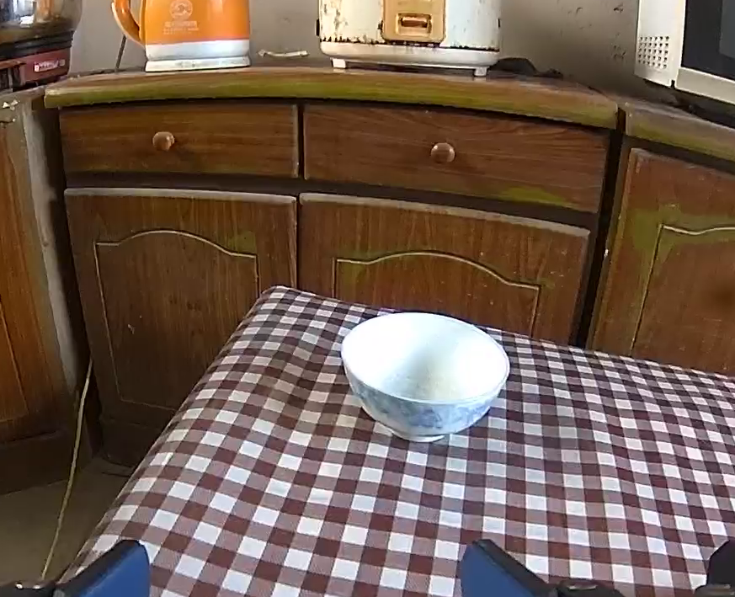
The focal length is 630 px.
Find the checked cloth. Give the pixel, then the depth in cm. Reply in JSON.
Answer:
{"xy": [605, 507], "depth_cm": 43.5}

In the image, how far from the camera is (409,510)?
42.4 cm

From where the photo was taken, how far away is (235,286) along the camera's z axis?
87.8cm

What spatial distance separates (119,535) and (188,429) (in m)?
0.123

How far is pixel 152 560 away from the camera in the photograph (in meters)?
0.352

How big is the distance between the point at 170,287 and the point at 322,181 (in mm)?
289

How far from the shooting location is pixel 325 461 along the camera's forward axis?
46.8cm

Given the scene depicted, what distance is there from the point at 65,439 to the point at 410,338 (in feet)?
2.501

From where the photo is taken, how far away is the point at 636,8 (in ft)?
3.361

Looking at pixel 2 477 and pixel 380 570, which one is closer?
pixel 380 570

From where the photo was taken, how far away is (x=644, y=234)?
719 millimetres

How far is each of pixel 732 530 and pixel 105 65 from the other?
1.211 meters

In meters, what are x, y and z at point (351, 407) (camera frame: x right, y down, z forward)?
(-0.014, 0.094, 0.533)

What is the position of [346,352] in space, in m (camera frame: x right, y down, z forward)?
(-0.017, 0.042, 0.493)

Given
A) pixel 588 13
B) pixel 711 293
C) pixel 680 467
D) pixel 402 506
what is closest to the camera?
pixel 402 506

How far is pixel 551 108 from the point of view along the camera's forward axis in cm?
69.7

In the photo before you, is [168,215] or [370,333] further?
[168,215]

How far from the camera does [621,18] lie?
1040 millimetres
